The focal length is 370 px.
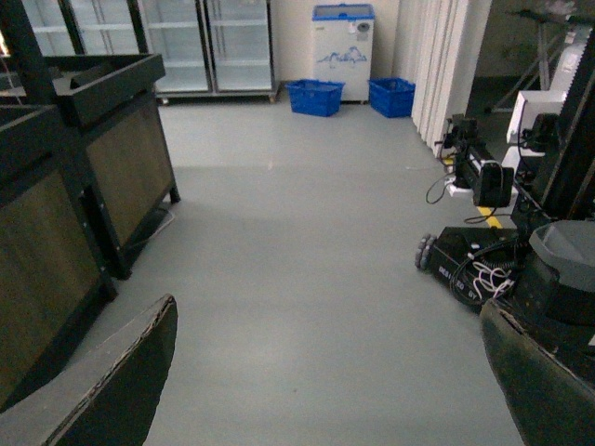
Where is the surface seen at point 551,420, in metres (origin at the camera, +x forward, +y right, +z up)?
(0.075, 0.052, -0.040)

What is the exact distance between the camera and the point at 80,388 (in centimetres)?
6.6

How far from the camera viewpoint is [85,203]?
3.821 feet

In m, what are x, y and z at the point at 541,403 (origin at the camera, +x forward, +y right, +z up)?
(0.078, 0.052, -0.037)

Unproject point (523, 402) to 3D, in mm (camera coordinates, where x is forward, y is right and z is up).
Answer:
(83, 51, -40)

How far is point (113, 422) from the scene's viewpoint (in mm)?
72

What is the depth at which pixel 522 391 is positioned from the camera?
0.083 metres

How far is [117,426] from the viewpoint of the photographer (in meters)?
0.073

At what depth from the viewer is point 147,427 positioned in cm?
8.5

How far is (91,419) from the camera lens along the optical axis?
0.214 feet

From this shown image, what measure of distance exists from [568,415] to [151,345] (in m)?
0.087

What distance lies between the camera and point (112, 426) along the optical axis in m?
0.072

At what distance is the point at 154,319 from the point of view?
0.086m
